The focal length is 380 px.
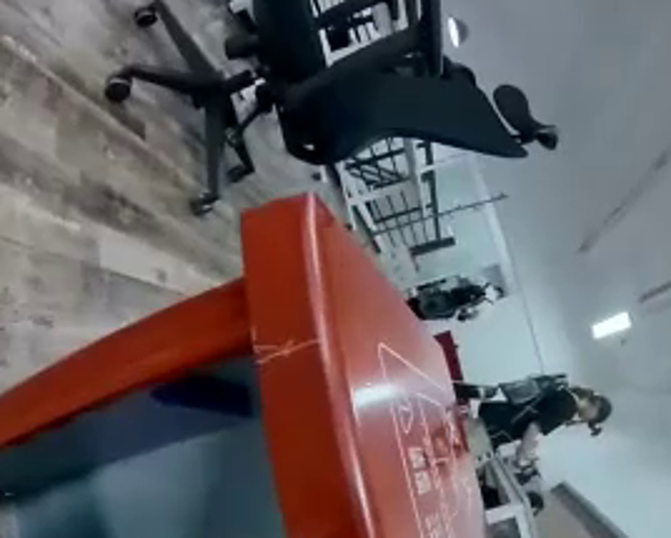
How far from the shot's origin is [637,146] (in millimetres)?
3779

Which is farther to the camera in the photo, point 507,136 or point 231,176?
point 231,176

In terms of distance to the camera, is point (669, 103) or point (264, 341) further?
point (669, 103)

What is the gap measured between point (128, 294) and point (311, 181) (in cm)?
216.2

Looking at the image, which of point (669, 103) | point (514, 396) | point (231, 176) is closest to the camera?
point (231, 176)

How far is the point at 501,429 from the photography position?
2133mm

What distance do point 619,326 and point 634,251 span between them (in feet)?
3.443

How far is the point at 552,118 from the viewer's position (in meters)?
5.503

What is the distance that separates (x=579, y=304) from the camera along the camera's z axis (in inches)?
217.88

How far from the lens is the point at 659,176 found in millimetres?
3437

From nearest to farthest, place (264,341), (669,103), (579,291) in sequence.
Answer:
(264,341)
(669,103)
(579,291)

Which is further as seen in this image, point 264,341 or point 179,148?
point 179,148

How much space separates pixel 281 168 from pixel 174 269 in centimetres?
134.7

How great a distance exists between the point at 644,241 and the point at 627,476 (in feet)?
9.802

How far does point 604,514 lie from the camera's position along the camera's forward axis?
192.8 centimetres

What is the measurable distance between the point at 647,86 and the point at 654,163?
0.856 metres

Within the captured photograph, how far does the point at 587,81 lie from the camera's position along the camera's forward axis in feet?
14.911

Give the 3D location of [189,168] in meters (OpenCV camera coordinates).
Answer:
(-0.435, -0.310, 1.205)

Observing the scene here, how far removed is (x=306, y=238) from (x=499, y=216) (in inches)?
263.38

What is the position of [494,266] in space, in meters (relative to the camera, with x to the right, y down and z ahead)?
(2.514, -0.140, 5.933)

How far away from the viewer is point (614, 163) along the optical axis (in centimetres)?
434.5

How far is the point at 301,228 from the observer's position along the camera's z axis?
11.5 centimetres

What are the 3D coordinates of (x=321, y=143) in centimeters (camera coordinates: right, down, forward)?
(-4.5, -35.7, 115.3)
